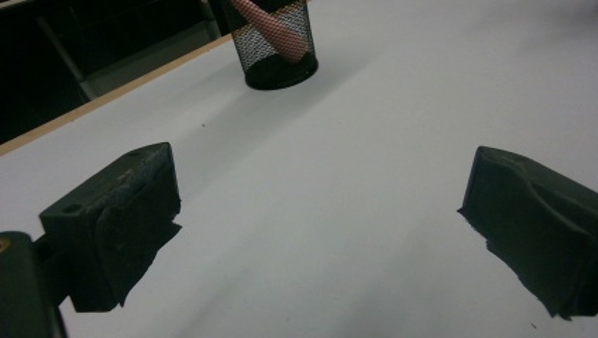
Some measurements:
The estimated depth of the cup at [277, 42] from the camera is 291 millimetres.
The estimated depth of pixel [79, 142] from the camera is 313 millimetres.
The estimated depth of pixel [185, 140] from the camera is 276 millimetres.
